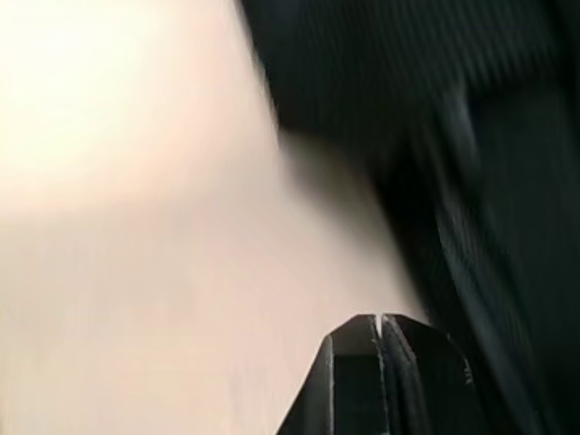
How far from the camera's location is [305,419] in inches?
2.78

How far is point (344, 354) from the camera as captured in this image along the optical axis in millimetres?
77

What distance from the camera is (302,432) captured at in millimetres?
69

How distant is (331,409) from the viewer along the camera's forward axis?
0.069m

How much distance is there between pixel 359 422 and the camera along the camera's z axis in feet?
0.220

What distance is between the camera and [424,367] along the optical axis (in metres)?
0.073
